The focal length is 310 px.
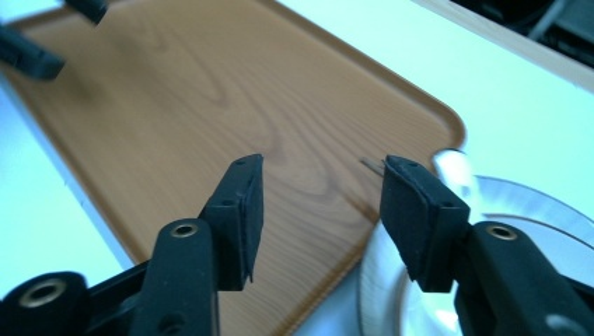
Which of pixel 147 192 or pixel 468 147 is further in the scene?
pixel 468 147

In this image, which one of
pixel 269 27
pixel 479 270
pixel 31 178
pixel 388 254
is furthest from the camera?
pixel 269 27

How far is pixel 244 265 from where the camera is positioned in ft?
0.25

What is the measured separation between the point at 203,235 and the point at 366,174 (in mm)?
183

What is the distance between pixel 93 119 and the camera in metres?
0.24

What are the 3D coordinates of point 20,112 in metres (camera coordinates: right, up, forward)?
(-0.221, 0.044, 0.242)

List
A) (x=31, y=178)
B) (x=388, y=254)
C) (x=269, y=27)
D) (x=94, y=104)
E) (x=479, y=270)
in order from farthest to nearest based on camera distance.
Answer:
(x=269, y=27)
(x=94, y=104)
(x=31, y=178)
(x=388, y=254)
(x=479, y=270)

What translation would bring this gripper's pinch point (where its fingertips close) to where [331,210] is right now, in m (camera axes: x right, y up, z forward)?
(0.016, -0.024, 0.102)

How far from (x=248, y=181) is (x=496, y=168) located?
244 mm

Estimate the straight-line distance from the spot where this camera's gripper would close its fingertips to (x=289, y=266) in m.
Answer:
0.10

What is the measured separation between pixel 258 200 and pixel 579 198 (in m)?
0.28

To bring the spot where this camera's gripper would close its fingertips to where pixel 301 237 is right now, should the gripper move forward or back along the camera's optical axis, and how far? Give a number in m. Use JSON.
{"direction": "forward", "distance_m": 0.090}

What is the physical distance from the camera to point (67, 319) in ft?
0.16

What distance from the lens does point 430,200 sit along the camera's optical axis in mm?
74

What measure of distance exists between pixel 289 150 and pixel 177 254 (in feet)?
0.60

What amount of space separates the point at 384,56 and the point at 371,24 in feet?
0.20

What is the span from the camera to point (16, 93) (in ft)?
0.83

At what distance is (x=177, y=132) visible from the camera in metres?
0.24

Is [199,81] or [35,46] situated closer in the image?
[35,46]

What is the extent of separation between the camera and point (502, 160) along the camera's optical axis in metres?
0.26

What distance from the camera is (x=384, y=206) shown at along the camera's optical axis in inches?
3.87

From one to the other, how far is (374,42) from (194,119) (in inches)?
8.45

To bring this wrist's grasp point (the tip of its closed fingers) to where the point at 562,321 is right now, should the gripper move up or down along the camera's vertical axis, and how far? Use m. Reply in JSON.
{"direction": "down", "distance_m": 0.017}

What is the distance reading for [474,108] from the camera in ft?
0.95

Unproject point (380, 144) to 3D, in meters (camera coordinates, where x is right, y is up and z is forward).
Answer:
(0.069, 0.019, 0.252)

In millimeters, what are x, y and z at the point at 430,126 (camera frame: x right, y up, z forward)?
(119, 36, 268)

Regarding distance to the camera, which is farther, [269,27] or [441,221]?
[269,27]
